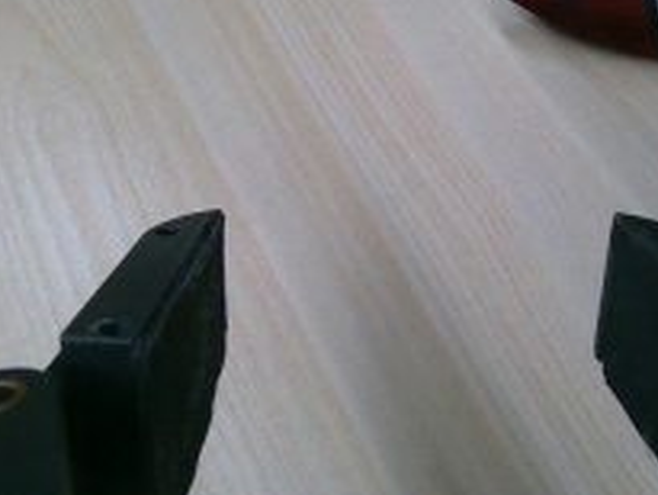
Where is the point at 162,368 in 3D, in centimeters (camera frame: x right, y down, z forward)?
(-1.8, 1.3, 7.7)

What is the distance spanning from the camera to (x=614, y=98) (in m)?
0.18

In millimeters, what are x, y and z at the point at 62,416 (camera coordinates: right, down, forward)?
(-26, 16, 69)

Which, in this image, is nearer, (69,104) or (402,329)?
(402,329)

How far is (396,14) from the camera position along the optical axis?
0.19 metres

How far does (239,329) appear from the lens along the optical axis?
0.17 m

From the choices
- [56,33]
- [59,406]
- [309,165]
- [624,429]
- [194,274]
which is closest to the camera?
[59,406]

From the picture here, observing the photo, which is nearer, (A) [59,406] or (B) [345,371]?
(A) [59,406]

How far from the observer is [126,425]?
0.238 ft

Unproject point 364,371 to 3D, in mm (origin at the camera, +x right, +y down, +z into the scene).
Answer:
(8, 29, 167)

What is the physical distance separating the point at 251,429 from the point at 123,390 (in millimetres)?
99

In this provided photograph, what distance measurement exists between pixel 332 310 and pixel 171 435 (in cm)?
9.3

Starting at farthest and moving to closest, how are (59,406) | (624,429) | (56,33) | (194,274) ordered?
(56,33), (624,429), (194,274), (59,406)

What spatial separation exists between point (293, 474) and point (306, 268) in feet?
0.16

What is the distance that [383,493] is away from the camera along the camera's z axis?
0.16 m

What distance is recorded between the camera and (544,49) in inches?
7.14

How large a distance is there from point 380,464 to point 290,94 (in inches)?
3.82

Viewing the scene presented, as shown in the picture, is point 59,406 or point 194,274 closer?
point 59,406

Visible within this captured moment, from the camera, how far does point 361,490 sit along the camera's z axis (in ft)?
0.53

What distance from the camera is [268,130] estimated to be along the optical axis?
18.6 cm

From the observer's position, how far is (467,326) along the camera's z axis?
0.17 metres

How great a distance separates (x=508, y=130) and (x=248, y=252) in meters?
0.07
